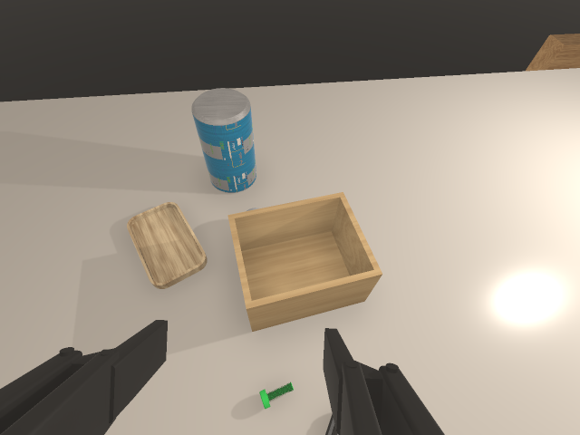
1. From the bolt at pixel 275,394, how far is the can at pixel 226,138? No need to be exact.
0.26 metres
2. From the bin at pixel 302,259, how far is the tray at pixel 166,245? No need to be exact.
0.17 metres
3. From pixel 4,119, how far is pixel 3,99? No need to be exact.
2.02 metres
4. From pixel 377,298, how far is pixel 175,66? No need to be exact.
2.36 metres
5. From pixel 417,60, how far is pixel 43,102? No need to be exact.
2.49 metres
